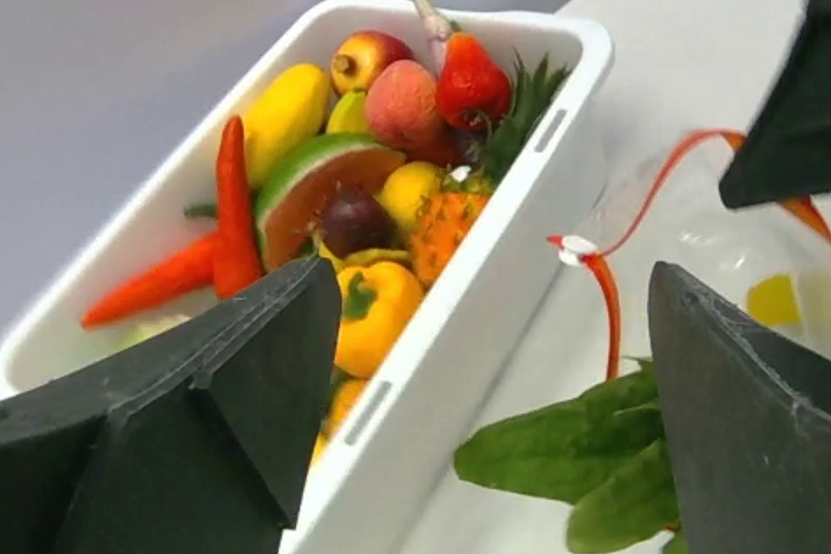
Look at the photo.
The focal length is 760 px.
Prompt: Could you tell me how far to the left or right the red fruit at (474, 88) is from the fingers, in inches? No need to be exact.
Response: Left by 1 in

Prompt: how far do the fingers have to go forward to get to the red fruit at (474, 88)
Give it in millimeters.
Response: 324 mm

